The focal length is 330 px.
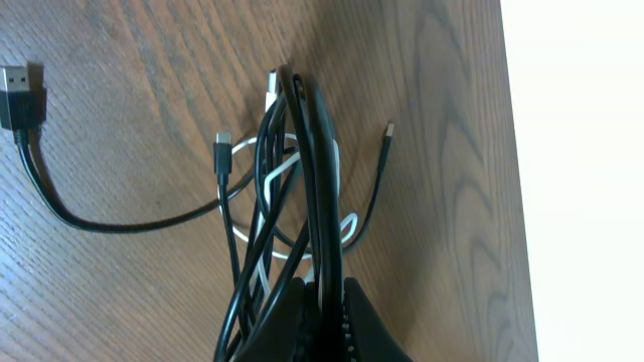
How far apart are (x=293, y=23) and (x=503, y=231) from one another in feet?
1.354

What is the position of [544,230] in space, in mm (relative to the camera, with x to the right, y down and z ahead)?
(323, 72, 475)

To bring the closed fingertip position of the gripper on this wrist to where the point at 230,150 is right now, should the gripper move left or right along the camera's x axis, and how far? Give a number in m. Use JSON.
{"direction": "left", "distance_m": 0.069}

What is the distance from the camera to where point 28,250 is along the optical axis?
207 mm

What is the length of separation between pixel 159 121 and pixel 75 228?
9.1cm

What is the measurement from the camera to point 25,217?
0.202 m

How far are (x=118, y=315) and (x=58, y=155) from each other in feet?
0.415

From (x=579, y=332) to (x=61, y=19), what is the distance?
75.7 cm

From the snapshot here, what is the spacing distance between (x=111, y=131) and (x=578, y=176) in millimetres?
472

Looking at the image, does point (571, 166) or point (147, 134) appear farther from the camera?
point (571, 166)

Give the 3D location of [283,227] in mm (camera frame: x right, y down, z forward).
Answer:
(-37, 41, 291)

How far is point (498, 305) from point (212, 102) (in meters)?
0.539

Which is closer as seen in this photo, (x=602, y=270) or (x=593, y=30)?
(x=593, y=30)

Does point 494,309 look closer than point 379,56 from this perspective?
No

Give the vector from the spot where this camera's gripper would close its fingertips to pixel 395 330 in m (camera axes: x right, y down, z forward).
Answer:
(0.093, 0.157, 0.323)

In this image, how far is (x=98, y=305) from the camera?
0.237 meters

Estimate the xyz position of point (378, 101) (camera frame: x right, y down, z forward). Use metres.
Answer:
(0.050, -0.074, 0.303)

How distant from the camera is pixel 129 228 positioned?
232 millimetres

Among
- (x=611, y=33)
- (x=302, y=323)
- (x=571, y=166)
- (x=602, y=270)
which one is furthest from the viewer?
(x=602, y=270)

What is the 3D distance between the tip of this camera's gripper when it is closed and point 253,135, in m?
0.183

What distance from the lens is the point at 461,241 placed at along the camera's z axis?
430 millimetres

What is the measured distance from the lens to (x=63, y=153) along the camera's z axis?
0.661ft

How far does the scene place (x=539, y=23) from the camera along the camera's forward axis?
1.065 ft

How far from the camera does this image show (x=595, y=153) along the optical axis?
0.351m

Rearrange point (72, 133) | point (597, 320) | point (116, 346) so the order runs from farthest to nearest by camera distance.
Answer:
point (597, 320)
point (116, 346)
point (72, 133)

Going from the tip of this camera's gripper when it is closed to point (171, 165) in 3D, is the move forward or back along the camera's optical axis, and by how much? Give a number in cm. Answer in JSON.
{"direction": "forward", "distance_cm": 13.8}

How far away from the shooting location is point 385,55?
0.293 m
